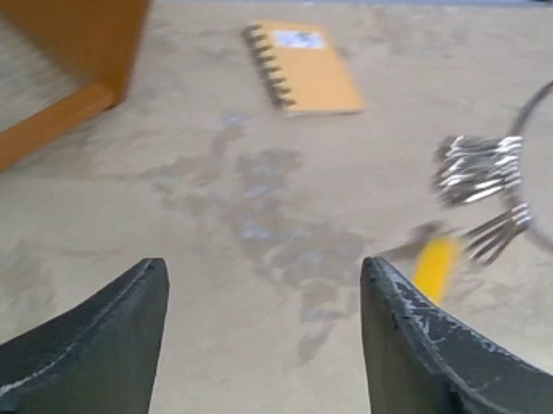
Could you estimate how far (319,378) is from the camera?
400mm

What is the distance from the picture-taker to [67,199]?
40.5 cm

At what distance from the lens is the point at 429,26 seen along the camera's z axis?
67.5 centimetres

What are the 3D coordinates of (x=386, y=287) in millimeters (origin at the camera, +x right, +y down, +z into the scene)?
(21, 15, 121)

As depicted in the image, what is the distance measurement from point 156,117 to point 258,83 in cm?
10.2

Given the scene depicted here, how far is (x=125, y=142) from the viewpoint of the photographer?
0.445 meters

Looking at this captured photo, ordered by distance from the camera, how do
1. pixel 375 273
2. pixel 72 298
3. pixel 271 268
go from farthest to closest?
pixel 271 268
pixel 72 298
pixel 375 273

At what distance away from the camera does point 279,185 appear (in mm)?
474

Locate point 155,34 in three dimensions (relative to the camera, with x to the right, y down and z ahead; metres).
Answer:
(-0.102, -0.145, 0.516)

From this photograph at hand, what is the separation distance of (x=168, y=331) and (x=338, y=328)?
115 millimetres

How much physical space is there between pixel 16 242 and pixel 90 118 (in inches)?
4.41

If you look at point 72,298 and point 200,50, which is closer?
point 72,298

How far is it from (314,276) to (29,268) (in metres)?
0.186

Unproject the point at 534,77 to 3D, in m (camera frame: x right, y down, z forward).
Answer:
(0.297, -0.149, 0.694)

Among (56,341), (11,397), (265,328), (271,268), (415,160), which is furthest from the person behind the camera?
(415,160)

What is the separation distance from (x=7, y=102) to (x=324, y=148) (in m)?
0.242

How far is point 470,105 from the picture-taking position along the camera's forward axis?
2.033 feet

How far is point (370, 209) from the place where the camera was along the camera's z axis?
1.616 feet

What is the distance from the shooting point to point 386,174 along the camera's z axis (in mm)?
521

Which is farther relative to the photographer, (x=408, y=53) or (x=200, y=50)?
(x=408, y=53)

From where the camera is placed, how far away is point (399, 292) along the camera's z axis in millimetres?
117

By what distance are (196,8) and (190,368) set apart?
1.076 feet

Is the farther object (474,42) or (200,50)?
(474,42)
